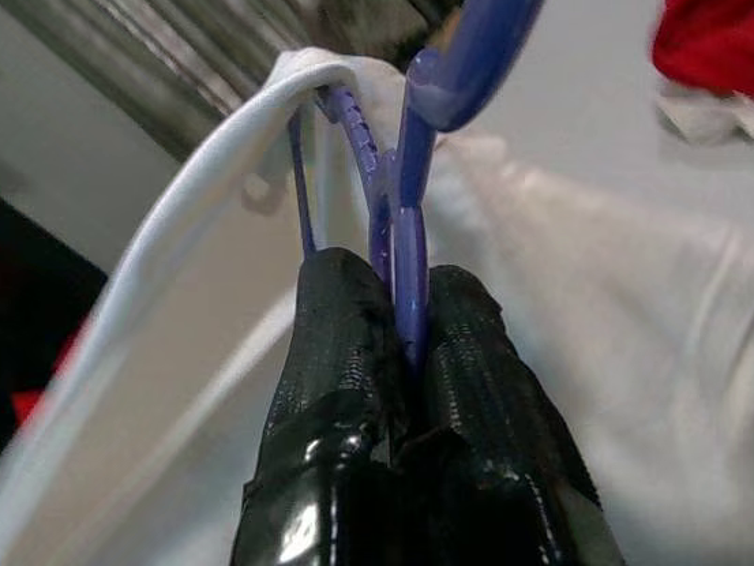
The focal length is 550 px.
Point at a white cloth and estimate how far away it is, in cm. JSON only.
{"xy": [706, 116], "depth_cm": 29.1}
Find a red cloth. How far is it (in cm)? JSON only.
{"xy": [721, 37], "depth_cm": 28.9}
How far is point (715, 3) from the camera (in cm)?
30.8
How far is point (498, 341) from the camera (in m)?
0.072
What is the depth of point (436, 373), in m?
0.069
